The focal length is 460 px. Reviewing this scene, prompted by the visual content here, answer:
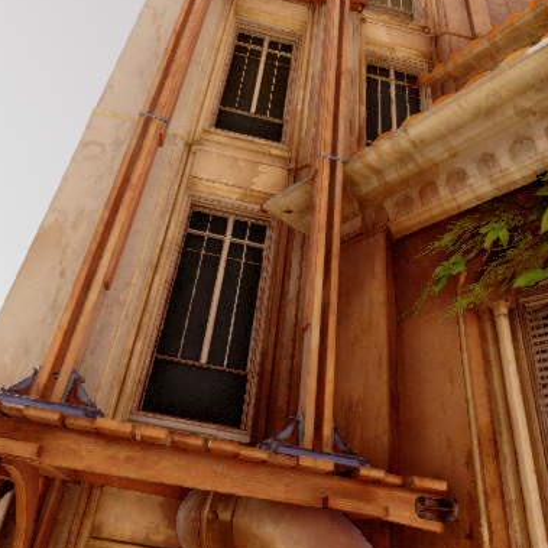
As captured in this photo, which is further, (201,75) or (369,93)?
(369,93)

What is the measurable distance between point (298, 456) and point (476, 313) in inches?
65.7

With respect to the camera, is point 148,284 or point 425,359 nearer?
point 425,359

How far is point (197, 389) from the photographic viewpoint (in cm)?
472

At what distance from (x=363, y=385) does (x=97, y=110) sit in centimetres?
442

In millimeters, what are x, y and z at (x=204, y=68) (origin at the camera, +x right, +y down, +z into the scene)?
(-1006, -2936, 6429)

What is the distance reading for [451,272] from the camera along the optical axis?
3.52m

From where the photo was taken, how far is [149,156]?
3.55 meters

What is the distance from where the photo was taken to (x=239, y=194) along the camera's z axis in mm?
5740

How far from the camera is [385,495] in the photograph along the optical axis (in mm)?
2728

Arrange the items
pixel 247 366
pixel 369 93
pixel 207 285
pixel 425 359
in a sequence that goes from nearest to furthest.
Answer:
1. pixel 425 359
2. pixel 247 366
3. pixel 207 285
4. pixel 369 93

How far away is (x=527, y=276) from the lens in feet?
10.1

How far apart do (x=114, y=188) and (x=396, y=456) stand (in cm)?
271

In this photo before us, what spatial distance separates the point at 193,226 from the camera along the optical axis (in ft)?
18.5

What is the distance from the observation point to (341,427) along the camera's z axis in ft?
11.4

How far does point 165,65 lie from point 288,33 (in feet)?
14.5

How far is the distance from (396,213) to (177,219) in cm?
251

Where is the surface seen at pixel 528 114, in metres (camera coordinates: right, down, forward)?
(1.79, -1.14, 3.35)

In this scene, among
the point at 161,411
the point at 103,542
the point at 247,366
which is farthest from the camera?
the point at 247,366

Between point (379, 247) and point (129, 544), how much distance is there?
3157mm

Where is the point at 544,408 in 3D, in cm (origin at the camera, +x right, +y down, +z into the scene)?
(166, 83, 301)

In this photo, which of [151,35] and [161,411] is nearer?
[161,411]

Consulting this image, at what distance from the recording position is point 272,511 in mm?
2656
